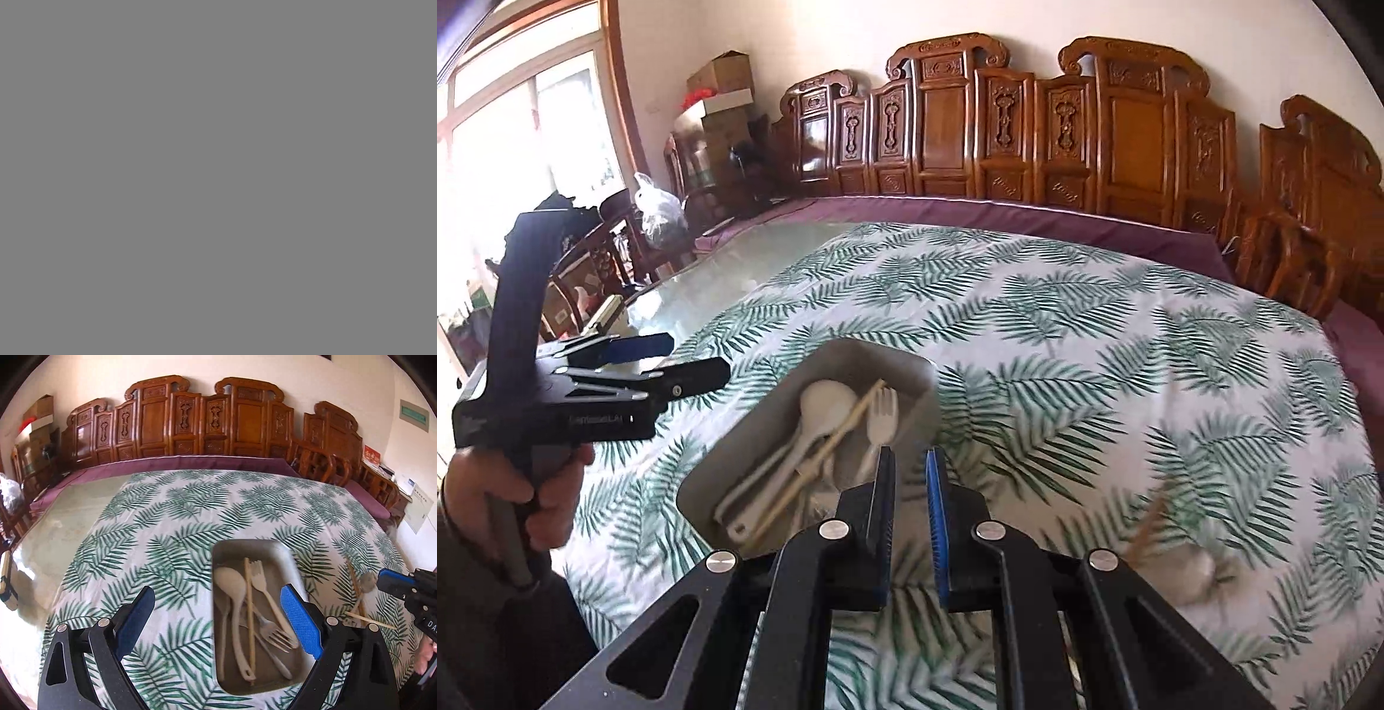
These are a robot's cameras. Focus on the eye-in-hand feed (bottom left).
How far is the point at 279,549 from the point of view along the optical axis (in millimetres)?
256

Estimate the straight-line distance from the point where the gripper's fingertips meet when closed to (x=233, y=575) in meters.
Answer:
0.114

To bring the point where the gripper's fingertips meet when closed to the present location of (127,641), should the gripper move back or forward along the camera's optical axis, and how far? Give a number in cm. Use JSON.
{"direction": "back", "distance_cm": 6.2}

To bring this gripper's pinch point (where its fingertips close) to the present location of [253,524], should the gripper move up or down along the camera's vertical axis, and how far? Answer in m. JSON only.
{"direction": "up", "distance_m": 0.070}

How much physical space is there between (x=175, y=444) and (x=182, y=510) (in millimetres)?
941

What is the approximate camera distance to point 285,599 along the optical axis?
108 millimetres

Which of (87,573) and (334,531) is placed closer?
(87,573)

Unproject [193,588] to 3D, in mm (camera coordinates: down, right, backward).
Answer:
(74, -37, -250)

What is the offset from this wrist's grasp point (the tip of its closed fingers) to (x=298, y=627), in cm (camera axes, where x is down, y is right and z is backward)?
(1.7, 4.9, 4.8)

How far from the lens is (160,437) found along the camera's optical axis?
101.7 cm

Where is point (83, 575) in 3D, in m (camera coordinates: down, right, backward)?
(0.066, -0.259, -0.242)

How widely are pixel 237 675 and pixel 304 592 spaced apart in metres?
0.139

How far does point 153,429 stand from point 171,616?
1277 millimetres

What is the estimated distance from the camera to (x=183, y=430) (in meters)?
1.000

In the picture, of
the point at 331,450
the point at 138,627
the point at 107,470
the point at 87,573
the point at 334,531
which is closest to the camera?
the point at 138,627

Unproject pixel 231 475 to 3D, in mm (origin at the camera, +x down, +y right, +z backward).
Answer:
(-228, 45, -554)

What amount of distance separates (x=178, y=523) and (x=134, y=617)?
0.293m

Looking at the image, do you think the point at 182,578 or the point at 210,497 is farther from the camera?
the point at 210,497

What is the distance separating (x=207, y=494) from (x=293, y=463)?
35.02 inches

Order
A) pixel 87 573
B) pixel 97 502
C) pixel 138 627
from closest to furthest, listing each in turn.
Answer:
pixel 138 627
pixel 87 573
pixel 97 502

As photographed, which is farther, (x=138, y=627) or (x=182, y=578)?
(x=182, y=578)

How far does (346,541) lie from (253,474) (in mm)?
396

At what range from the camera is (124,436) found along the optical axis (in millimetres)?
980

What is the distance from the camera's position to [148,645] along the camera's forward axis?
180mm

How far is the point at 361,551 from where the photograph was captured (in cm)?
32.5

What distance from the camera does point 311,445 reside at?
2.593 ft

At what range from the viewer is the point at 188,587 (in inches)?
9.87
